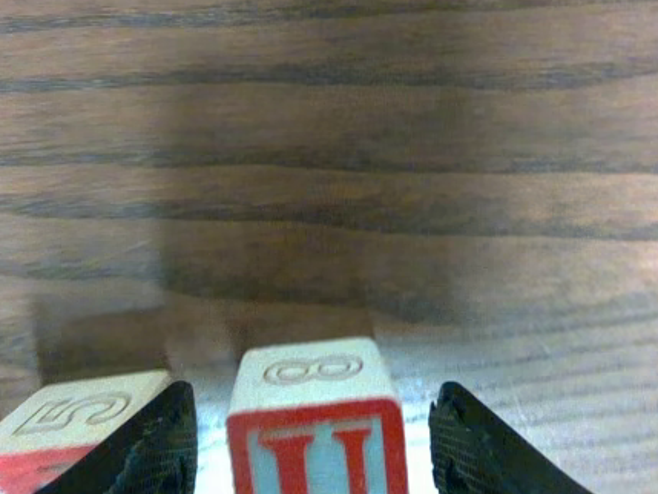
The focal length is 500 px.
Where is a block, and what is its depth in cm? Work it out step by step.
Position in the image: (315, 411)
Edges: (229, 434), (402, 422)
Apparent size = sqrt((402 - 229)^2 + (434 - 422)^2) = 173 px
Actual size ≈ 2.9 cm
Distance from the camera = focal length * actual size / apparent size = 500 * 2.9 / 173 = 8.4 cm
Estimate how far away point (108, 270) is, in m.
0.109
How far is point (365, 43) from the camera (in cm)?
10.5
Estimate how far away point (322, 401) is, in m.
0.083
